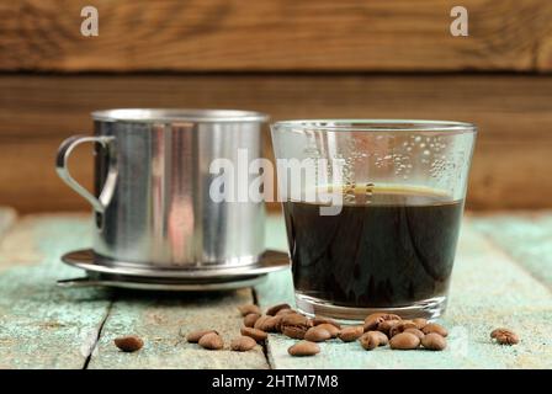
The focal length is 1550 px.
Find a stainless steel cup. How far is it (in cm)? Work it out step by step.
Position in the image: (170, 186)
Edge pixels: (67, 139), (261, 233)
Span in pixels = √((261 − 67)² + (233 − 139)²) = 216 px
Actual span ≈ 8.3 cm
Distance from the camera = focal length × actual span / span in pixels = 1550 × 8.3 / 216 = 59.6 cm
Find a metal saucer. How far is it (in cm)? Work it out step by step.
Position in the image: (173, 273)
Edge pixels: (62, 259), (286, 266)
Span in pixels = √((286 − 62)² + (266 − 259)²) = 224 px
Actual span ≈ 8.7 cm
Distance from the camera = focal length × actual span / span in pixels = 1550 × 8.7 / 224 = 60.2 cm
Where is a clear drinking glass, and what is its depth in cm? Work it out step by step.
Position in the image: (372, 213)
Edge pixels: (367, 314), (375, 120)
Span in pixels = √((375 − 367)² + (314 − 120)²) = 194 px
Actual span ≈ 7.0 cm
Distance from the camera = focal length × actual span / span in pixels = 1550 × 7.0 / 194 = 55.9 cm
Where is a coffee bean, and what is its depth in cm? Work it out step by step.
Position in the image: (378, 319)
Edge pixels: (365, 324), (399, 317)
Span in pixels = √((399 − 365)² + (324 − 317)²) = 35 px
Actual span ≈ 1.2 cm
Distance from the camera = focal length × actual span / span in pixels = 1550 × 1.2 / 35 = 53.1 cm
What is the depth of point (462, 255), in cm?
70.6
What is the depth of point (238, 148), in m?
0.60
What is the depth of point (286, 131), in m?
0.57
